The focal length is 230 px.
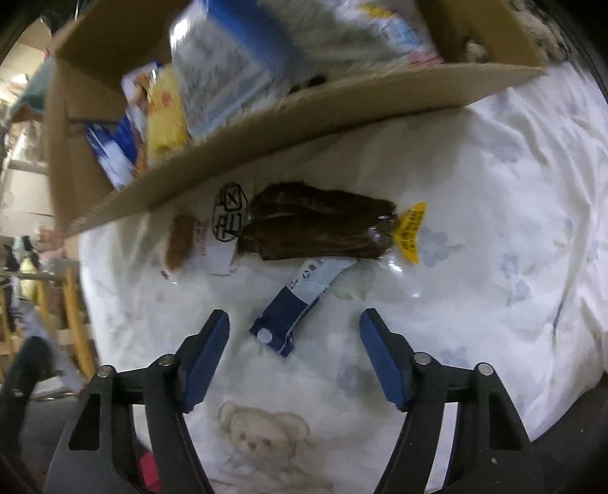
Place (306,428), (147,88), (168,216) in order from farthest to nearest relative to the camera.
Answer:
(168,216) > (306,428) > (147,88)

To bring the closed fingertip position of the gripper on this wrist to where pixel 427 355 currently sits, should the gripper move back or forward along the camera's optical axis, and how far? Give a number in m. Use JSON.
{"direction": "back", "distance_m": 0.058}

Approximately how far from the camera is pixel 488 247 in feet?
0.33

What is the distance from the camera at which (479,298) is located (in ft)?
0.33

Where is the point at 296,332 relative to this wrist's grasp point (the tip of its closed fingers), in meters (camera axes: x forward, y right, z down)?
(0.004, 0.000, 0.011)

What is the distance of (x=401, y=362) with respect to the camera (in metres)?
0.07

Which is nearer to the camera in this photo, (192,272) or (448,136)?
(448,136)

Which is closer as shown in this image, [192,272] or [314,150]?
[314,150]

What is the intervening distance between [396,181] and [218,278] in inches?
5.04

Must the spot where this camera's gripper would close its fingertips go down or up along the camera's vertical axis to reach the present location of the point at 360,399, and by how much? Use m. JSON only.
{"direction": "down", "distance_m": 0.051}

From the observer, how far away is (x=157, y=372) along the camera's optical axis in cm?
6.5

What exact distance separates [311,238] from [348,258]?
0.02 metres

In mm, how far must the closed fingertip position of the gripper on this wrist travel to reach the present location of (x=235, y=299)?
44

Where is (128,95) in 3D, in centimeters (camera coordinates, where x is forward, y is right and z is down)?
(10.3, -11.5, -10.9)

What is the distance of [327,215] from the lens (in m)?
0.12

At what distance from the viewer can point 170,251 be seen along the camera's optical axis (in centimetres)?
16.1

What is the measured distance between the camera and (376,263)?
0.12 meters

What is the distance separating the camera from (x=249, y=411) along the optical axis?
0.452 ft

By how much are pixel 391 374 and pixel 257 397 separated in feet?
0.34

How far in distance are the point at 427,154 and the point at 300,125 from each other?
8.1 centimetres

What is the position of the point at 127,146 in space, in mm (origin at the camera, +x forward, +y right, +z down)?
(128, -125, -80)

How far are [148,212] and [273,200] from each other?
118 millimetres

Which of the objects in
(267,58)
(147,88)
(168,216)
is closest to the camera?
(267,58)

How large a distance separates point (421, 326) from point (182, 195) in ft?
0.60

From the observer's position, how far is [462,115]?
4.08 inches

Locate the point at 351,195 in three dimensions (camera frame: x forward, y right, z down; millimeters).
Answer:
(124, 31, -32)
